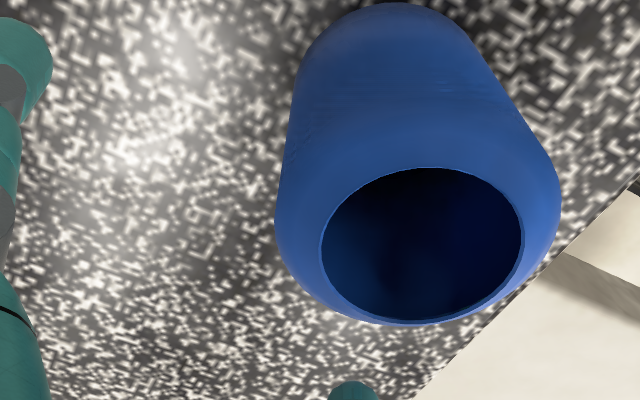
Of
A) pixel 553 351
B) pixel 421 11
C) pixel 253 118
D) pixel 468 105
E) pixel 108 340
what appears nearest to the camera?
pixel 468 105

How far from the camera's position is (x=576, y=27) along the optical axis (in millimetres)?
230

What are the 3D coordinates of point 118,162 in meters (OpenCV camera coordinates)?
(-0.104, -0.019, 0.273)

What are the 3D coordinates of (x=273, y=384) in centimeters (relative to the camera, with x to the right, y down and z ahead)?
(-3.3, 13.0, 37.5)

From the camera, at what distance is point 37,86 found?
0.352 ft

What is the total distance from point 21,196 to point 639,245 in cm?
155.3

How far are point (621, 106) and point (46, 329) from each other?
358mm

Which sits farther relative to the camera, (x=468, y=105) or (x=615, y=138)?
(x=615, y=138)

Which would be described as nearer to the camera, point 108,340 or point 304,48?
point 304,48

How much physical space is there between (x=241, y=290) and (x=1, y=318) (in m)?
0.27

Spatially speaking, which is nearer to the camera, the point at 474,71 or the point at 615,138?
the point at 474,71

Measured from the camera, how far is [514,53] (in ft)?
0.78

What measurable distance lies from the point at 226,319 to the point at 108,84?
16.2 centimetres

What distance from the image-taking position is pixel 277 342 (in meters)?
0.35

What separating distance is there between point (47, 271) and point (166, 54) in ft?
0.53

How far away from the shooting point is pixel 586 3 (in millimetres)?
224

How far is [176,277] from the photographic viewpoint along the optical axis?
1.043 feet

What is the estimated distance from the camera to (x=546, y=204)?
157mm

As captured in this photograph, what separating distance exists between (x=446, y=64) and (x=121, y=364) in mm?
307

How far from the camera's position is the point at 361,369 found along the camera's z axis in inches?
14.30

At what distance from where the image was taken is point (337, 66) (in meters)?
0.18

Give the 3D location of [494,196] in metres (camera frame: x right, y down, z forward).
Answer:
(0.070, -0.001, 0.213)

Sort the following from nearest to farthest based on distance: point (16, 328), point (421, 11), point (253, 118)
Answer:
point (16, 328), point (421, 11), point (253, 118)
